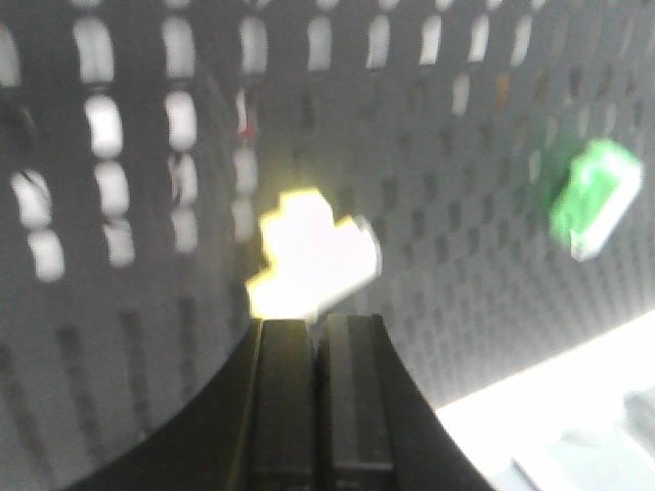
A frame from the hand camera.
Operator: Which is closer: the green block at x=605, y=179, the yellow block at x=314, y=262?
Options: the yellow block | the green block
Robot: the yellow block
